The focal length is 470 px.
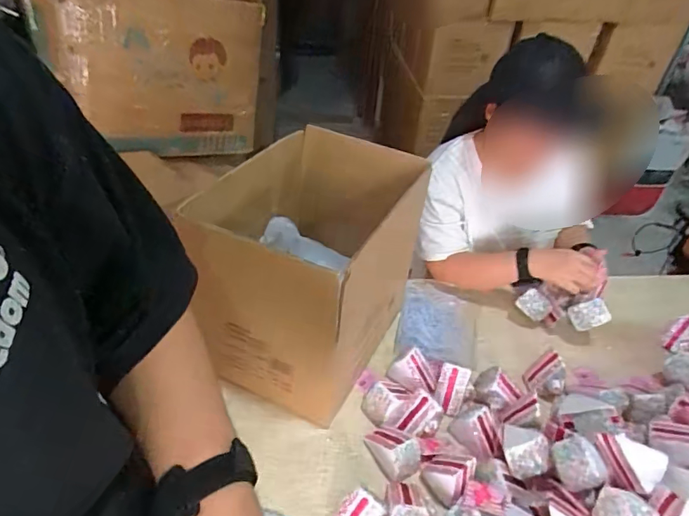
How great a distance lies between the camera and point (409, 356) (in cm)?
85.6

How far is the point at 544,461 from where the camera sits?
2.358 feet

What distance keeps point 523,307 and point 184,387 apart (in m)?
0.823

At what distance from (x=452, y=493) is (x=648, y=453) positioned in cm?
27.9

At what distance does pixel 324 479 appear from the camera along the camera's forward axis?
739mm

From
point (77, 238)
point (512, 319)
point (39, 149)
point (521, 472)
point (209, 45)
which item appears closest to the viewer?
point (39, 149)

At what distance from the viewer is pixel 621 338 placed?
42.43 inches

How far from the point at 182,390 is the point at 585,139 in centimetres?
257.0

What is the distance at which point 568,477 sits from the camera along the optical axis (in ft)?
2.215

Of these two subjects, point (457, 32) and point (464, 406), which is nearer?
point (464, 406)

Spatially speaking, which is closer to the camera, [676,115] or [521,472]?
[521,472]

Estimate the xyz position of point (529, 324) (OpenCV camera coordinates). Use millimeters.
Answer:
(398, 144, 1010)

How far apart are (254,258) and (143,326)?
0.274 meters

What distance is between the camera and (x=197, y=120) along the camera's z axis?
1746 mm

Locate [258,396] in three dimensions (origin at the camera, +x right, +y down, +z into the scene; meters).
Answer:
(-0.149, 0.241, 0.816)

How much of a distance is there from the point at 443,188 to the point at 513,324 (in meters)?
0.335

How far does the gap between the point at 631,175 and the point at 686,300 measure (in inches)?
66.34

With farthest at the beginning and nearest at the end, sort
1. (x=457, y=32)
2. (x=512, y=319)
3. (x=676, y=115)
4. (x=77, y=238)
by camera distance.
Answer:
(x=676, y=115) > (x=457, y=32) > (x=512, y=319) > (x=77, y=238)

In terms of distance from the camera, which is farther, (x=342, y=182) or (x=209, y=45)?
(x=209, y=45)

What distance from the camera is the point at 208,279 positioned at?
676 mm

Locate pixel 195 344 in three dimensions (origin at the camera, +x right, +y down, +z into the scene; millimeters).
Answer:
(-115, 67, 363)

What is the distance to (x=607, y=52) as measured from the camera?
2.014 meters

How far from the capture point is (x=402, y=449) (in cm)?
73.0
